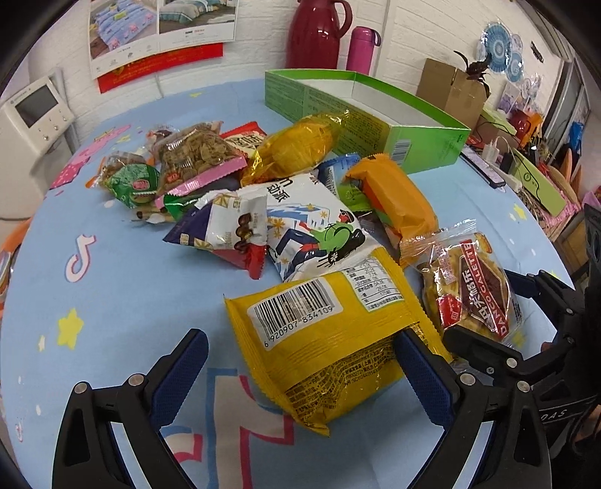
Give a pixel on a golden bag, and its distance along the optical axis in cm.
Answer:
(296, 143), 15.3 cm

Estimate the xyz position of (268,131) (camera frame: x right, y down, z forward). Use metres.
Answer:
(-0.046, -0.183, 0.278)

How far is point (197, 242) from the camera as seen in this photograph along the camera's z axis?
121 mm

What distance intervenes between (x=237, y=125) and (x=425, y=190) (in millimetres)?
272

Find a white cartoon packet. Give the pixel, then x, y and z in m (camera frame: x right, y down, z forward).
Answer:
(311, 225), at (0.006, -0.025, 0.145)

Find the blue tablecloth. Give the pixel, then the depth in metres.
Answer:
[112, 293], 0.137 metres

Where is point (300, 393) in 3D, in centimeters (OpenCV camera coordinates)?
(-0.1, 6.0, 9.6)

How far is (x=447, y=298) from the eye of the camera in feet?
0.424

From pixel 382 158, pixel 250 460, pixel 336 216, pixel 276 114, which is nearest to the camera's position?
pixel 250 460

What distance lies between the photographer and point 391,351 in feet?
0.370

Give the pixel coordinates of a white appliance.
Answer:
(33, 124)

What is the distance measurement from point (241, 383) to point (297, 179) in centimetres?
13.9

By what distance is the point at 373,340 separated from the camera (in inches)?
3.86

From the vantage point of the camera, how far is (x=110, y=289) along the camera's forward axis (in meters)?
0.139

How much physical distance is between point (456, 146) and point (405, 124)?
4.97 inches

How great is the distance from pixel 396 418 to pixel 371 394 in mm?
30

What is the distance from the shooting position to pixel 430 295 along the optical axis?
13.7cm

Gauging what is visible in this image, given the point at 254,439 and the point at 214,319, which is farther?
the point at 214,319

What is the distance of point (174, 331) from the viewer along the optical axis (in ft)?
0.426

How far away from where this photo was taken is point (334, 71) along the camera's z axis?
337 millimetres

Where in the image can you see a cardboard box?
[450, 90]

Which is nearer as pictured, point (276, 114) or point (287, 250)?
point (287, 250)

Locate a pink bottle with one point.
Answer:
(362,49)
